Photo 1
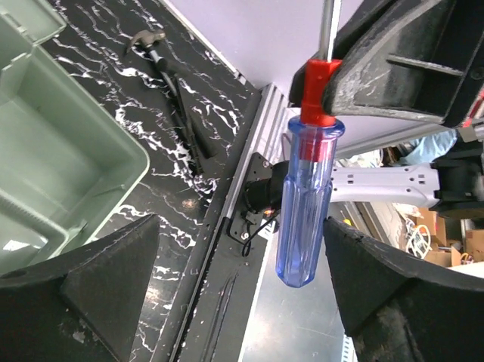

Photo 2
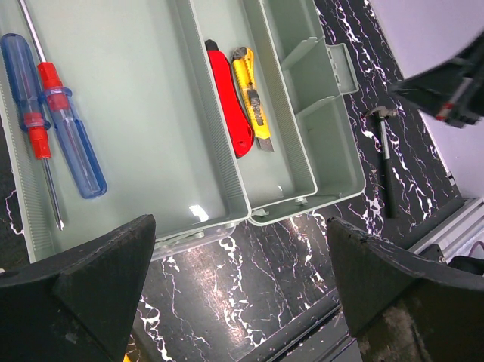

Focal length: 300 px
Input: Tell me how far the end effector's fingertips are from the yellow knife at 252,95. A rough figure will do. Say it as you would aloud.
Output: two hundred seventy-five millimetres
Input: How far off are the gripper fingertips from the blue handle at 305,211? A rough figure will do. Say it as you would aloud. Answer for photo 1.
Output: thirty-four millimetres
